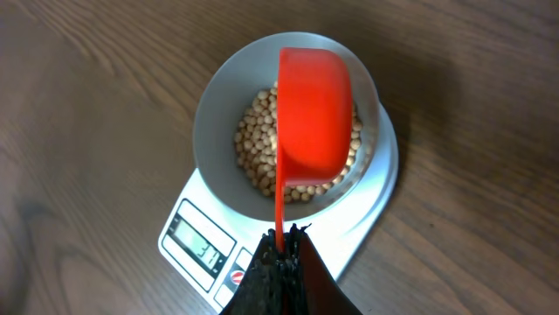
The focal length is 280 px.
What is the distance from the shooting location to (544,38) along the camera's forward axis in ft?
0.66

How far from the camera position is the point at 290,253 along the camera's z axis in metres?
0.08

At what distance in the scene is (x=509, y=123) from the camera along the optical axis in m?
0.20

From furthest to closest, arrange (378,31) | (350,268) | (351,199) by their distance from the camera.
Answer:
(378,31) → (350,268) → (351,199)

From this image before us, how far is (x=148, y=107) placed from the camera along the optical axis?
0.33 meters

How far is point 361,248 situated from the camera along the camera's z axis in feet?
0.72

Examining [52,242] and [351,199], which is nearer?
[351,199]

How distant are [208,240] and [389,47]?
227 mm

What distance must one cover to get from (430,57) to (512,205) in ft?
0.41

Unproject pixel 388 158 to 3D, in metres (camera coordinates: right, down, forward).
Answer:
(0.075, 0.002, 0.189)

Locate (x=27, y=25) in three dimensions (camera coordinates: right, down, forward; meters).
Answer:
(-0.401, -0.209, 0.452)

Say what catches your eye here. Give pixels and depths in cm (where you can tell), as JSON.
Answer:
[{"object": "pale blue-white bowl", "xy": [214, 114], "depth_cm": 20.3}, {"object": "white digital kitchen scale", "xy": [350, 218], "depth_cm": 19.2}, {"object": "orange-red plastic scoop", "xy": [315, 110]}, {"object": "grey display", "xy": [200, 238], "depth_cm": 25.0}]

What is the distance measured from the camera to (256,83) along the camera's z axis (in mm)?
212

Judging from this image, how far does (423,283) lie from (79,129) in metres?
0.41

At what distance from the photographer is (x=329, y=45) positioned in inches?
6.63

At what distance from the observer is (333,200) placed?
0.16 metres

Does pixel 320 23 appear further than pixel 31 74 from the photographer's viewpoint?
No

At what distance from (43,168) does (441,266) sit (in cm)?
46.8
